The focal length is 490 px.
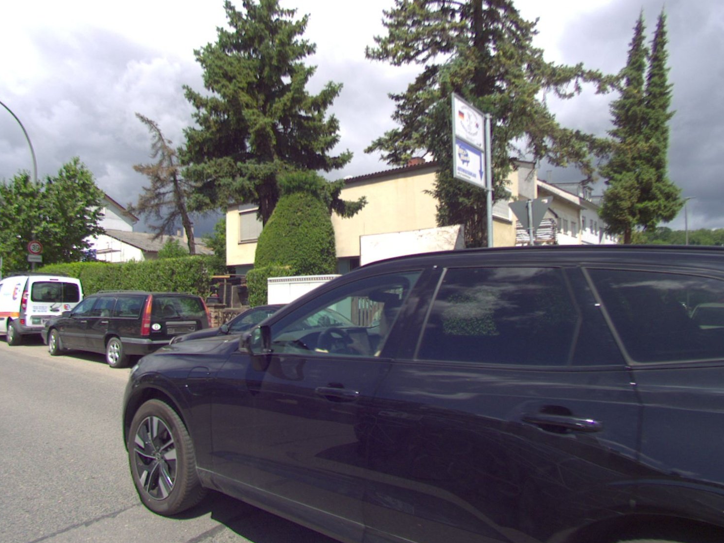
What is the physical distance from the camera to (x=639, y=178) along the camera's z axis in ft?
64.1

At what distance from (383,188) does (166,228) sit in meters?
9.02

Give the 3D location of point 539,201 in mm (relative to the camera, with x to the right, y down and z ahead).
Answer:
(3398, -1302, 9773)

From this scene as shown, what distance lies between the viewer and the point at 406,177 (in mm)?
20397

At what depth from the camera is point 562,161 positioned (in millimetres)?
14408

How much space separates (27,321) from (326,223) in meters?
7.99

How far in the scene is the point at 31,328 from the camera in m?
11.8

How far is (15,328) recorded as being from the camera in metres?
11.7

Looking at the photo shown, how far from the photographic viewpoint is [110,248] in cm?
3551

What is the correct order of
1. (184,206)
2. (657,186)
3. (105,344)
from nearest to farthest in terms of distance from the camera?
1. (105,344)
2. (184,206)
3. (657,186)

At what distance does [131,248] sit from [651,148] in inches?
1332

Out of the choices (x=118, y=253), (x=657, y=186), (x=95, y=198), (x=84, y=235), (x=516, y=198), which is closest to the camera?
(x=516, y=198)

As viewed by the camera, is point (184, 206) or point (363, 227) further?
point (363, 227)

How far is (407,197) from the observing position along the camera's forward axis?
66.7ft

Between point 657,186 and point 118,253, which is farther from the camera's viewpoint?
point 118,253

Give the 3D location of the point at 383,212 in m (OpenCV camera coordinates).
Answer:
(0.88, -2.44, 21.01)

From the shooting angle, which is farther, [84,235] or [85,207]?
[84,235]

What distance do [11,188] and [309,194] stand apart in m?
16.4

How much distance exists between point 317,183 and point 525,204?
4.97 metres

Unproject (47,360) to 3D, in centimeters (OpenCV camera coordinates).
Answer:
(-665, 182, 978)

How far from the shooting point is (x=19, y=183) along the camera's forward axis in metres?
20.3

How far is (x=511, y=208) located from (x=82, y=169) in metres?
21.3

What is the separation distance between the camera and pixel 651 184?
18.9m
